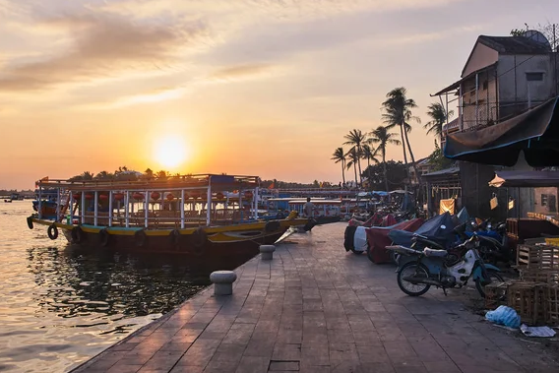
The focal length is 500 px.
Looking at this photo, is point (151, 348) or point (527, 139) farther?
point (151, 348)

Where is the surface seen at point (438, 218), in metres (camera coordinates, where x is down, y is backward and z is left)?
(0.68, -10.45, -3.34)

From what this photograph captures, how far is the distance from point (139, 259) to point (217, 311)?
44.6ft

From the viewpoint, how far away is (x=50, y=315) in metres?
10.5

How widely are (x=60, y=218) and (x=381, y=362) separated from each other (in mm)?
25755

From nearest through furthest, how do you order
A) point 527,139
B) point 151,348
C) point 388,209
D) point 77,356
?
point 527,139 → point 151,348 → point 77,356 → point 388,209

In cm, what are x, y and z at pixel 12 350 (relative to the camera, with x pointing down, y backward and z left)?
(259, -785, 421)

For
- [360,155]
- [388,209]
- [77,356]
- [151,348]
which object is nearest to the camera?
[151,348]

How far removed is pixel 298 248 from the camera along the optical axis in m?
17.2

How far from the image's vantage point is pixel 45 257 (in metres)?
22.0

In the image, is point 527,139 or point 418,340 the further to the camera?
point 418,340

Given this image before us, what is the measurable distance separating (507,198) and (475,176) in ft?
6.43

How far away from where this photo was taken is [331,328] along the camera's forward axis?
20.4 feet

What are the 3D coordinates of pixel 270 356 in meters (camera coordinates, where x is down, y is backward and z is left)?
(1.73, -5.06, 0.10)

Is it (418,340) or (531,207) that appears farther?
(531,207)

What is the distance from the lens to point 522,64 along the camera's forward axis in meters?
23.2

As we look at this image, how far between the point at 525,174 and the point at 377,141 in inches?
2058

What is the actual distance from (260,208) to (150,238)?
37433 millimetres

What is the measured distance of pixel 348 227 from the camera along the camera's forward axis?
16010 mm

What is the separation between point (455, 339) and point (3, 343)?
717 cm

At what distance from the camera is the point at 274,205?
49280 mm

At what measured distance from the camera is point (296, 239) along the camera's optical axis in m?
21.2

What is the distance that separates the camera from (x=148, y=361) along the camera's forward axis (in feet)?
16.2
